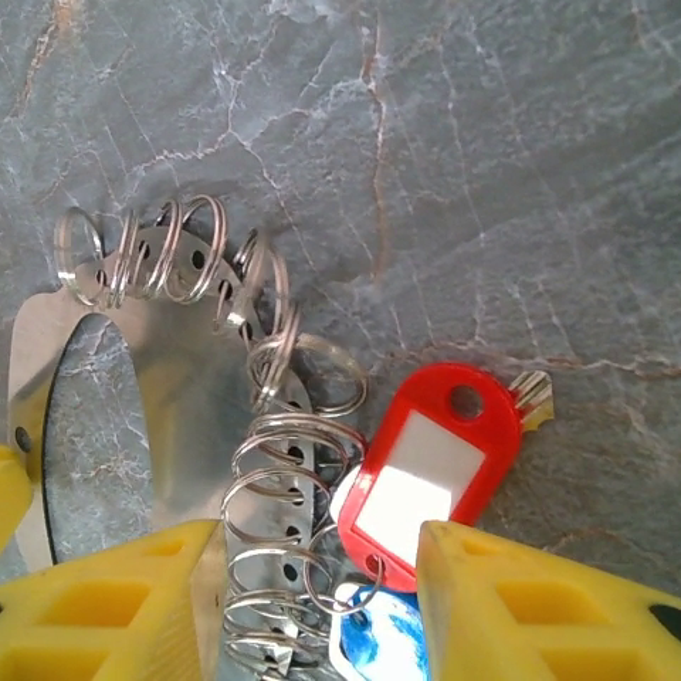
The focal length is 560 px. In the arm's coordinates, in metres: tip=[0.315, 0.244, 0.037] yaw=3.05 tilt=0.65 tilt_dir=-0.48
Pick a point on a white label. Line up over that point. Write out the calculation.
White label: pixel (430, 468)
Going straight down, the gripper lands at: (369, 505)
Gap right in the picture ~ 0.012 m
Gap up in the picture ~ 0.010 m
Picture right, in the arm's axes = (cos(yaw), sin(yaw)) = (cos(3.05), sin(3.05)) = (-0.996, 0.091)
Picture up, in the arm's axes = (-sin(yaw), cos(yaw)) = (-0.091, -0.996)
Move = gap right * picture right + gap up * picture up = 0.012 * (-0.996, 0.091) + 0.010 * (-0.091, -0.996) = (-0.013, -0.009) m
Goal = tip + move = (0.315, 0.244) + (-0.013, -0.009) = (0.302, 0.235) m
Distance to move = sqrt((-0.013)**2 + (-0.009)**2) = 0.016 m
Lined up before moving (within 0.02 m)? 0.016 < 0.02, so yes
